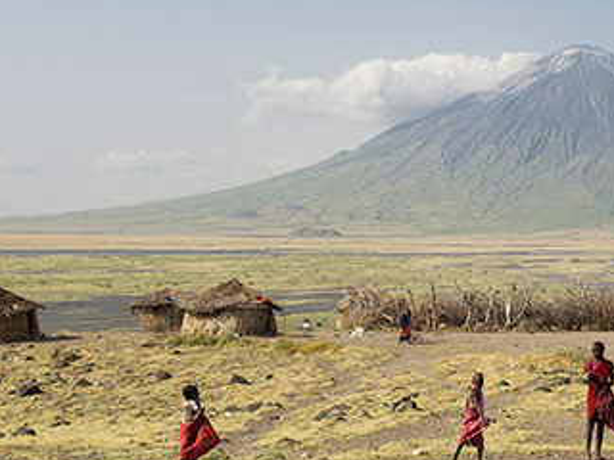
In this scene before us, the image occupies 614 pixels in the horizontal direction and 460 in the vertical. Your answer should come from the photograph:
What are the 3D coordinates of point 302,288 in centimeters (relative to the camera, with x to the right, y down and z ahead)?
(-29, 393, 6888)

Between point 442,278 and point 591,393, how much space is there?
211 feet

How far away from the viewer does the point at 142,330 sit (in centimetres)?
3667

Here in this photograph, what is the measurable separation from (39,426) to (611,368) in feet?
39.3

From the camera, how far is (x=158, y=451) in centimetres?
1659

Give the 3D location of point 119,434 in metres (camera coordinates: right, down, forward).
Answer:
(-3.41, 3.75, 19.05)

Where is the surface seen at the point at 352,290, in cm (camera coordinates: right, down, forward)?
(165, 221, 3738)

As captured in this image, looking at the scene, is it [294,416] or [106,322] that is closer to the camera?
[294,416]

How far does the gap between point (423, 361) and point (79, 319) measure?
77.6 ft

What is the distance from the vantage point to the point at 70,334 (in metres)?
35.8

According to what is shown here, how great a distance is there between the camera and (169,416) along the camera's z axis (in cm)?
2119

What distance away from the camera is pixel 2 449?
17306 mm

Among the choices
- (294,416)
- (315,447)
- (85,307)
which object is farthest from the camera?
(85,307)

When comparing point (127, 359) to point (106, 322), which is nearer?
point (127, 359)

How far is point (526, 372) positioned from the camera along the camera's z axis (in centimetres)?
2381

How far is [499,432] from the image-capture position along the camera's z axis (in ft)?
55.8

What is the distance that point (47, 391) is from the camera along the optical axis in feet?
80.7

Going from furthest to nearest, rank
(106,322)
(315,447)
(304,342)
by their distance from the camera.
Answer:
(106,322), (304,342), (315,447)

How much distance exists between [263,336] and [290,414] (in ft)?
41.5

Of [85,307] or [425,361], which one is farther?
[85,307]

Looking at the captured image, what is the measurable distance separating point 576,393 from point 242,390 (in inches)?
302

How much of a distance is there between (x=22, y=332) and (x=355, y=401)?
50.8 ft

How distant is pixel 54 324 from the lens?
145ft
